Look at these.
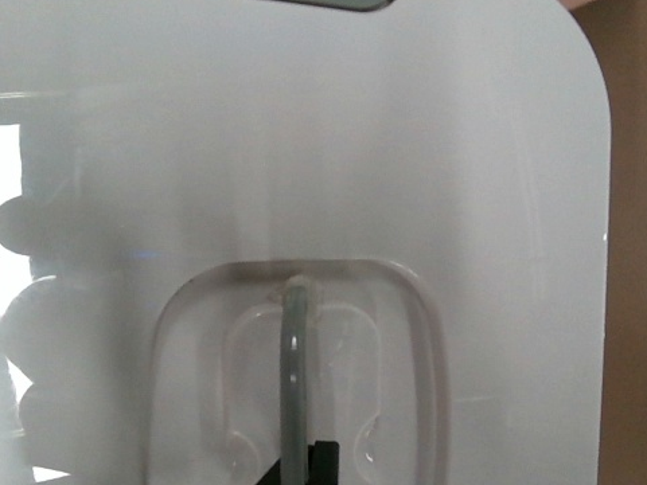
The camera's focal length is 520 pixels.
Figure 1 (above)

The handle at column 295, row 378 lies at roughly 16.1 centimeters from the camera.
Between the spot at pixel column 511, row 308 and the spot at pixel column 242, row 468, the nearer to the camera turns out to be the spot at pixel column 242, row 468.
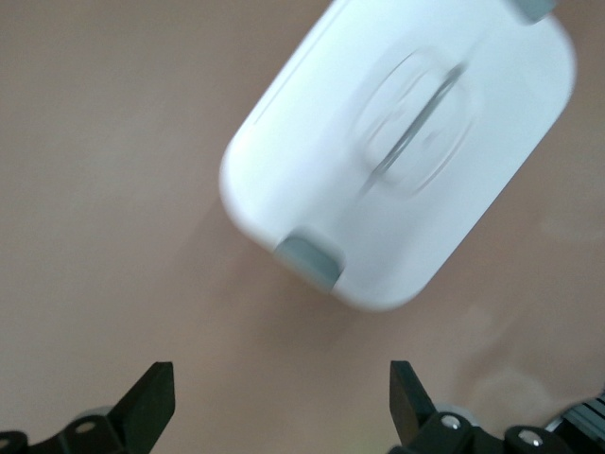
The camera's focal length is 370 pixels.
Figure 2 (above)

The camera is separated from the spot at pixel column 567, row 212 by 56.8 centimeters.
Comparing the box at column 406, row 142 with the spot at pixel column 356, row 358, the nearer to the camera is the box at column 406, row 142.
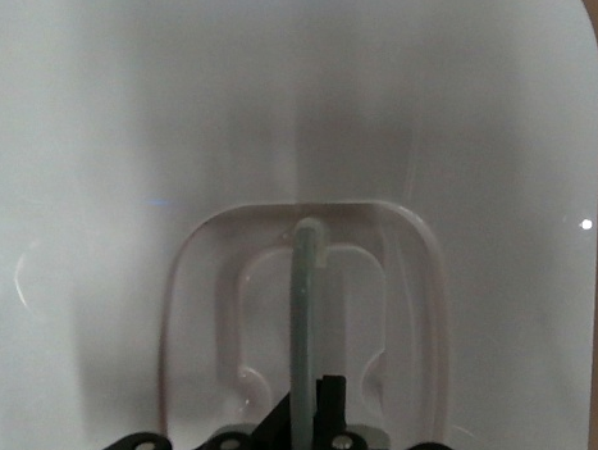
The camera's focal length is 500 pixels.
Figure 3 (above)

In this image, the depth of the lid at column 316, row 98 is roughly 20.6 centimeters.
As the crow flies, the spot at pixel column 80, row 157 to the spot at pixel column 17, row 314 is 5.9 centimeters.
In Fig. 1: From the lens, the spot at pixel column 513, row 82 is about 22.9 centimeters away.
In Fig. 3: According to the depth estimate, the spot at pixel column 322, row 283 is 21.5 centimeters from the camera.
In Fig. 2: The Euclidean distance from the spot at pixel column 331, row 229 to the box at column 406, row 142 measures 10.7 centimeters.
